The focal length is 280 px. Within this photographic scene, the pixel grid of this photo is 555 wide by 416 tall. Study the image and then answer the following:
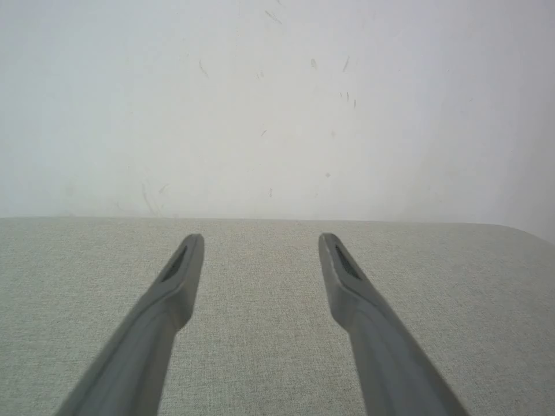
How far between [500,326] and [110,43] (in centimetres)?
66.8

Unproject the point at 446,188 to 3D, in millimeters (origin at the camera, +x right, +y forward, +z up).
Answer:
(413, 698, 49)

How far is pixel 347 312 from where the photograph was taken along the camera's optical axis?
7.7 cm

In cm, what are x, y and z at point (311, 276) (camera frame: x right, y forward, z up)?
(3.9, 32.8, -8.0)

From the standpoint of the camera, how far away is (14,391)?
0.585ft

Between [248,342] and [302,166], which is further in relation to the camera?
[302,166]

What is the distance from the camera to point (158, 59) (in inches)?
19.06

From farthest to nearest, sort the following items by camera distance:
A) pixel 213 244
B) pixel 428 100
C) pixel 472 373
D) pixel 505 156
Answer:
1. pixel 505 156
2. pixel 428 100
3. pixel 213 244
4. pixel 472 373

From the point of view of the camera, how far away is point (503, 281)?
14.52 inches

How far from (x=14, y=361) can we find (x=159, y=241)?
0.199 m

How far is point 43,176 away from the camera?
53.8 cm

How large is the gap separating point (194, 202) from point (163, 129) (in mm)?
160

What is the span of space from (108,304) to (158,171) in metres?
0.362

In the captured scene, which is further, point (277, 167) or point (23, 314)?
point (277, 167)

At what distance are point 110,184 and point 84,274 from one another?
322 mm

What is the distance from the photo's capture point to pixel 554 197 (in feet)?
2.528

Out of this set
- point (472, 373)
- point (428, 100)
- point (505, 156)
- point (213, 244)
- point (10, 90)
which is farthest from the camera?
point (505, 156)

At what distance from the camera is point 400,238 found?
455 millimetres

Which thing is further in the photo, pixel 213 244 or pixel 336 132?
pixel 336 132

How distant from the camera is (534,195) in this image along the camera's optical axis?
0.753m

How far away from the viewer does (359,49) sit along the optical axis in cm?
53.0

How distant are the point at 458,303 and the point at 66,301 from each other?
1.335 ft

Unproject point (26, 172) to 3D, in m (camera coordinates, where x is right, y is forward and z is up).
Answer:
(-0.488, 0.529, 0.070)
